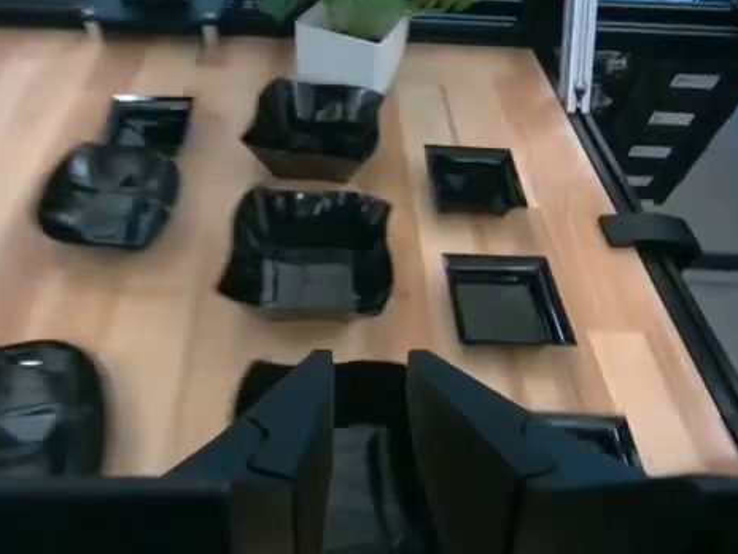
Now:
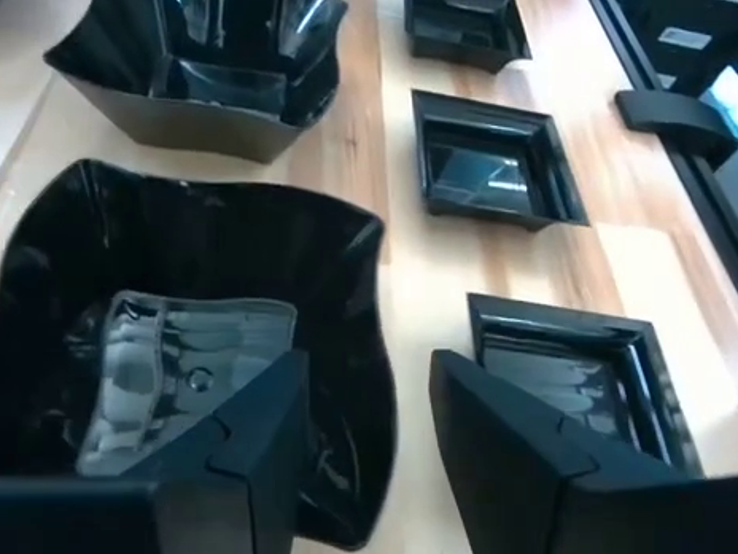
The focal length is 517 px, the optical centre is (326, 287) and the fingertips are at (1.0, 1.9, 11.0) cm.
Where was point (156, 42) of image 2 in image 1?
[264, 242]
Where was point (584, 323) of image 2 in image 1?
[582, 418]
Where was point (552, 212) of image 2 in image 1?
[554, 334]
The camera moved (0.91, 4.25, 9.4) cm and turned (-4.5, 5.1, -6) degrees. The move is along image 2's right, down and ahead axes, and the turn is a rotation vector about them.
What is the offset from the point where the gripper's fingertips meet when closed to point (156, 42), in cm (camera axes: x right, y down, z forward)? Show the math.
Same point in image 1: (264, 242)
Lens distortion: small
Corrected for the turn = (264, 242) rotated by (4.5, -5.1, 6) degrees = (223, 191)
Parallax in y = 191 - 42 = 149 px
Pixels from centre = 191 - 287 = -96 px
Depth = (focal length × move down - pixels from centre × move ahead) / parallax = (517 × 4.25 - (-96) × 9.4) / 149 = (2197.25 - (-902.4)) / 149 = 3099.65 / 149 = 20.8 cm
Right of the camera = (x - centre x) × depth / focal length = (156 - 326) × 20.8 / 517 = -6.8 cm
Down from the camera = (y - centre y) × depth / focal length = (42 - 287) × 20.8 / 517 = -9.9 cm
From the fingertips = (right, down, depth) - fingertips = (-6.8, -9.9, 20.8) - (1.0, 1.9, 11.0) = (-7.8, -11.8, 9.8) cm
Between the fingers? no
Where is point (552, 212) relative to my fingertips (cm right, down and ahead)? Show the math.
Same point in image 1: (554, 334)
Lens distortion: small
Corrected for the turn = (554, 334) rotated by (4.5, -5.1, 6) degrees = (496, 313)
Parallax in y = 313 - 212 = 101 px
Pixels from centre = 313 - 287 = 26 px
Depth = (focal length × move down - pixels from centre × move ahead) / parallax = (517 × 4.25 - 26 × 9.4) / 101 = (2197.25 - 244.4) / 101 = 1952.85 / 101 = 19.3 cm
Right of the camera = (x - centre x) × depth / focal length = (552 - 326) × 19.3 / 517 = 8.4 cm
Down from the camera = (y - centre y) × depth / focal length = (212 - 287) × 19.3 / 517 = -2.8 cm
From the fingertips = (right, down, depth) - fingertips = (8.4, -2.8, 19.3) - (1.0, 1.9, 11.0) = (7.4, -4.7, 8.3) cm
Between the fingers? no
